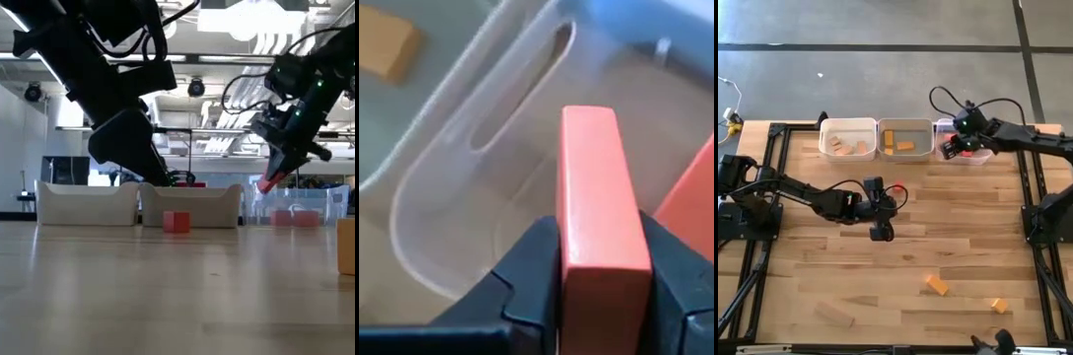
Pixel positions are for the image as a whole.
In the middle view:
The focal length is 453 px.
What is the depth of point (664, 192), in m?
0.199
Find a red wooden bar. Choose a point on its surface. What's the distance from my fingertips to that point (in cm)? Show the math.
Where the fingertips would meet: pixel (587, 233), depth ≈ 10.9 cm
Red wooden bar: pixel (597, 231), depth ≈ 8.3 cm
Forward = object depth − fingertip depth = 8.3 − 10.9 = -2.6 cm
Right of the fingertips ≈ -0.1 cm
Down from the fingertips ≈ -0.5 cm
Straight-line distance = √(forward² + right² + down²) = √((-2.6)² + (-0.1)² + (-0.5)²) = 2.6 cm
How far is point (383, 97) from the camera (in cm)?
23.0
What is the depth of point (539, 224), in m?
0.099
